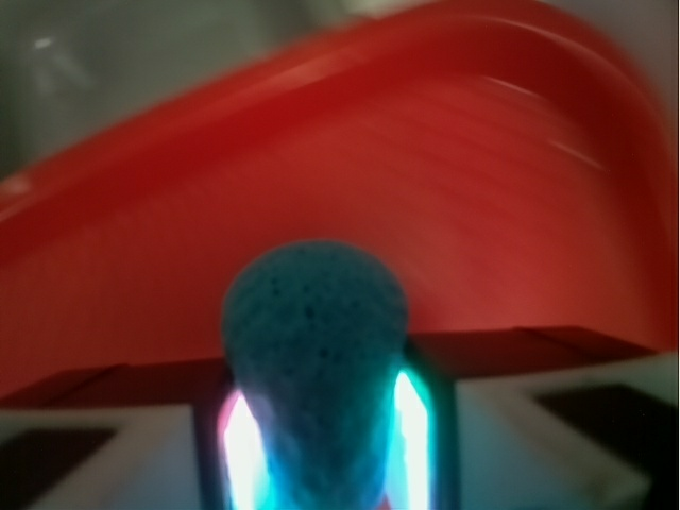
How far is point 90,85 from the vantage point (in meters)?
0.164

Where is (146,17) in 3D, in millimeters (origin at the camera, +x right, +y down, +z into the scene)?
(-88, -121, 163)

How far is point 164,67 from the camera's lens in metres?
0.162

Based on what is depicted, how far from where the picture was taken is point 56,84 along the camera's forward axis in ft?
0.542

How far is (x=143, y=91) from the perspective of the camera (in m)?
0.162

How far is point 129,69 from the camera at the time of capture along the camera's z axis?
0.535 feet

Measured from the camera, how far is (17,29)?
0.154 meters

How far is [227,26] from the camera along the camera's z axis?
0.509ft

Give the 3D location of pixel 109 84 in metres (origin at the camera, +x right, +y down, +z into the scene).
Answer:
(-0.105, -0.086, 0.163)

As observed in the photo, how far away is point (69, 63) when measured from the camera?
0.541 feet

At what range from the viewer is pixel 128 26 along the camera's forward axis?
0.164 metres
